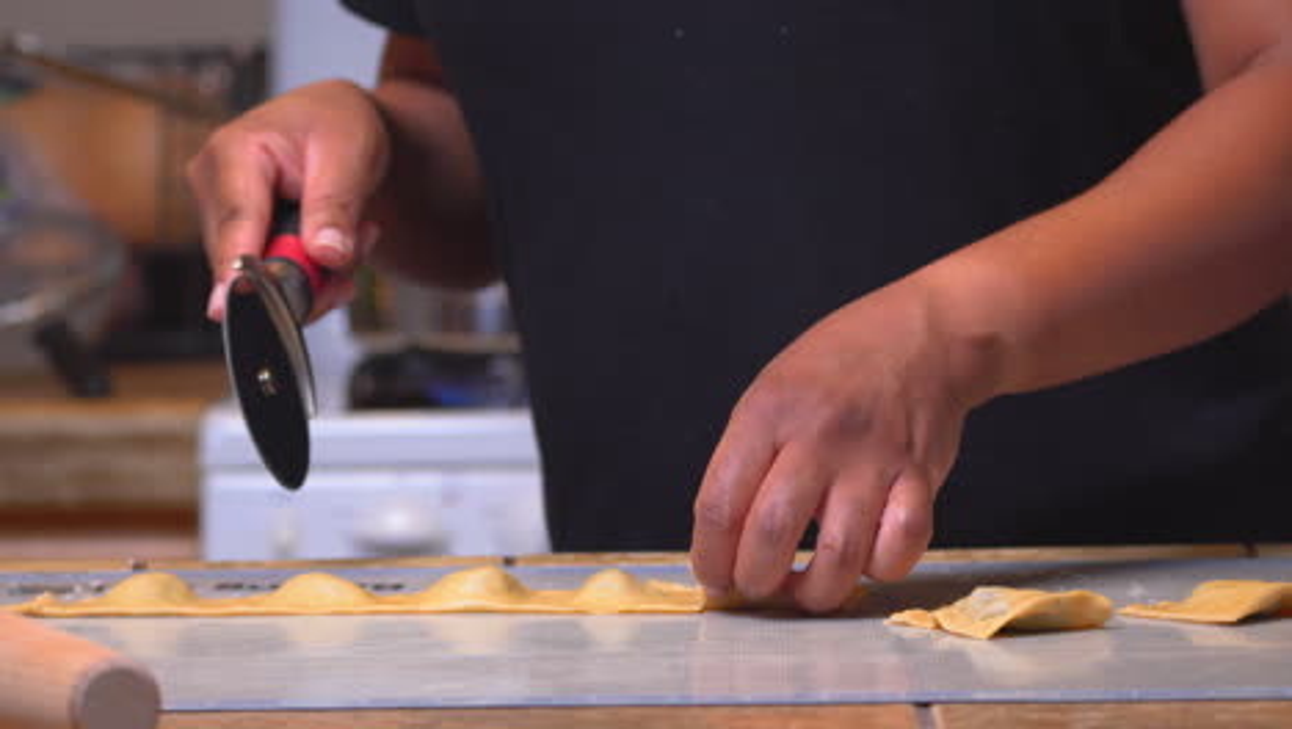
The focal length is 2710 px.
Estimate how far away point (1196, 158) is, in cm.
102.9
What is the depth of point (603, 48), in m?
1.269
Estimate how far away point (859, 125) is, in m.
1.225
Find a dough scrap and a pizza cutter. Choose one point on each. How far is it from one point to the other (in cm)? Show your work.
Dough scrap: pixel (1011, 611), depth: about 93.2 cm
Pizza cutter: pixel (274, 346), depth: about 116.9 cm
Difference across the image: about 30.1 cm
Depth difference = 116.9 - 93.2 = 23.7 cm
Total distance = sqrt(difference across the image^2 + depth difference^2) = sqrt(30.1^2 + 23.7^2) = 38.3 cm
